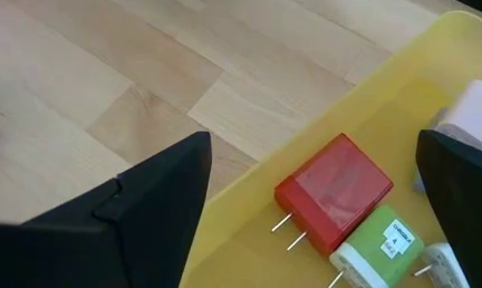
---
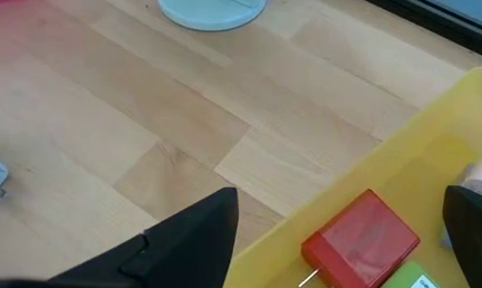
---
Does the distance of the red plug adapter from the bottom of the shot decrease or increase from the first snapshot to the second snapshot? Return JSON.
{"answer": "decrease"}
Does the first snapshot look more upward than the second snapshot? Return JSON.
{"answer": "no"}
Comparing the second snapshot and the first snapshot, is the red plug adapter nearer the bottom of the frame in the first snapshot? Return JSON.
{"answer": "no"}
